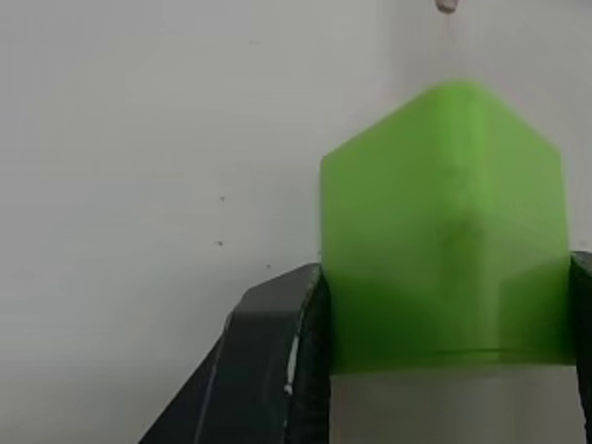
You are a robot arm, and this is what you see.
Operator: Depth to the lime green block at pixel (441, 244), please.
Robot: 8.4 cm
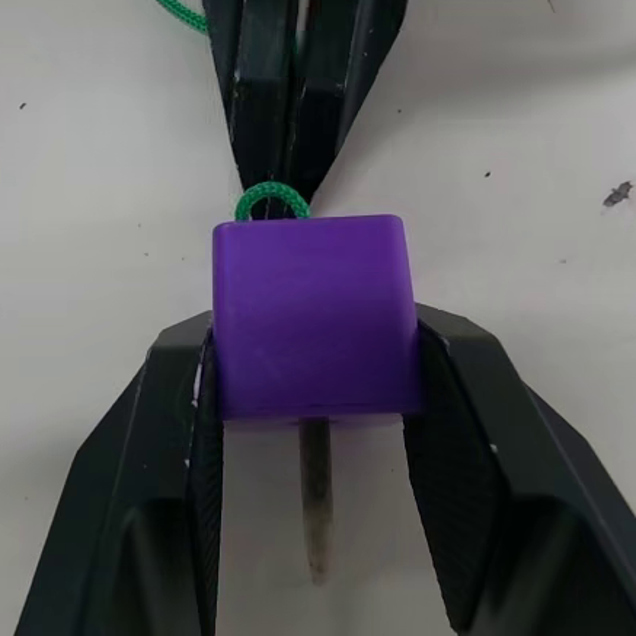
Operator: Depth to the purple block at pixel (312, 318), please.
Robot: 7.9 cm
